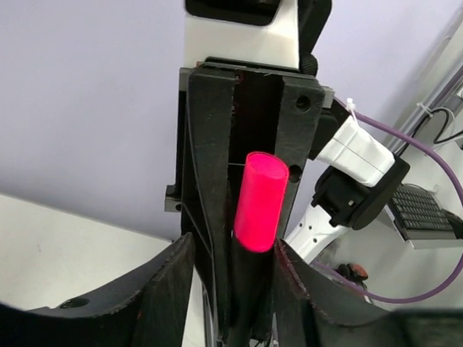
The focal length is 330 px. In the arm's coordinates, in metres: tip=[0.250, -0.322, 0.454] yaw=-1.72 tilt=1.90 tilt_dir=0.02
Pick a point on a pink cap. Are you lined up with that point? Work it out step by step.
Pink cap: at (266, 175)
Spot straight below the gripper: (229, 248)
Offset right in the picture ≈ -0.005 m, ignoring height (the point only appears right of the landing spot because of the viewpoint)
Offset up in the picture ≈ -0.015 m, ignoring height (the point only appears above the landing spot because of the viewpoint)
Picture right, in the arm's axes = (cos(yaw), sin(yaw)) = (cos(-1.72), sin(-1.72)) = (-0.149, -0.989)
Picture up, in the arm's axes = (-sin(yaw), cos(yaw)) = (0.989, -0.149)
Move = offset right · picture right + offset up · picture up = -0.005 · (-0.149, -0.989) + (-0.015) · (0.989, -0.149) = (-0.014, 0.007) m
Target = tip + move = (0.250, -0.322) + (-0.014, 0.007) = (0.236, -0.315) m
Distance to move = √((-0.014)² + 0.007²) = 0.016 m
Lined up (within 0.02 m)? 0.016 < 0.02, so yes
